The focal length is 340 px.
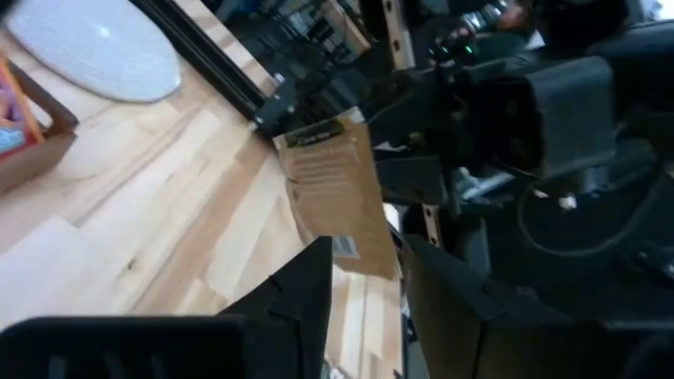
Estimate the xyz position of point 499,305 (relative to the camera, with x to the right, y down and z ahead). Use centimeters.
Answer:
(2.9, 2.1, 6.2)

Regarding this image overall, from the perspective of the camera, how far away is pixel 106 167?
33.8cm

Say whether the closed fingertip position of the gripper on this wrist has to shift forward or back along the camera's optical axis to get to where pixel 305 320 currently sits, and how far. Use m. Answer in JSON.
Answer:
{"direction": "back", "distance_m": 0.045}

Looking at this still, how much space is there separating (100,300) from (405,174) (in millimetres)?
268

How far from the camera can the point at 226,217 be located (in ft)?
1.399

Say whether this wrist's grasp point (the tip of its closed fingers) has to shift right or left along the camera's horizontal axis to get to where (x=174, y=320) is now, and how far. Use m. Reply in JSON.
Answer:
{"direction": "left", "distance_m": 0.028}

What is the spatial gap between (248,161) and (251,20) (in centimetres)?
231.4

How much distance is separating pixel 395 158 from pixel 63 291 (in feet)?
0.892

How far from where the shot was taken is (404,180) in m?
0.183

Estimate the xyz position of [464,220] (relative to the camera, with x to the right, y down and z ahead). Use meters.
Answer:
(0.073, 0.016, 0.198)

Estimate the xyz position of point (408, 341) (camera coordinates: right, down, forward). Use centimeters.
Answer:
(12.1, 26.1, 59.9)

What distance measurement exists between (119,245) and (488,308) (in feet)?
1.108

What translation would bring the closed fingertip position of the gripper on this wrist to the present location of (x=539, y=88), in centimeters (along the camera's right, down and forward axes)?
(7.1, -6.1, 2.8)

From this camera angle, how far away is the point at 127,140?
0.373 m

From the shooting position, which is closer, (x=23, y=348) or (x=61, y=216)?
(x=23, y=348)

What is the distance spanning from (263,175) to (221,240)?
0.152m

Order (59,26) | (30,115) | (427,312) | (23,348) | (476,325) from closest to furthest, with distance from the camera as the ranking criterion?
1. (23,348)
2. (476,325)
3. (427,312)
4. (30,115)
5. (59,26)

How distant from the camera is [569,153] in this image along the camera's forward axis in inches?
5.64

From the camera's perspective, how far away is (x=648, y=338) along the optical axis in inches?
1.38

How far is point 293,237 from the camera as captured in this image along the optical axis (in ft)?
1.658

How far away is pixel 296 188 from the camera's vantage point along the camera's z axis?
17.2 centimetres

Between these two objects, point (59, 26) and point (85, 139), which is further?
point (59, 26)

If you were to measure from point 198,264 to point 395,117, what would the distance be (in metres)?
0.284

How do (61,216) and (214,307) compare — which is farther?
(214,307)

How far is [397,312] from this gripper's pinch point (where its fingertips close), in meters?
0.557

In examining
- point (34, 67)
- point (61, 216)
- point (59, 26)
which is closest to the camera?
point (61, 216)

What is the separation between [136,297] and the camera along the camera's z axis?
11.72 inches
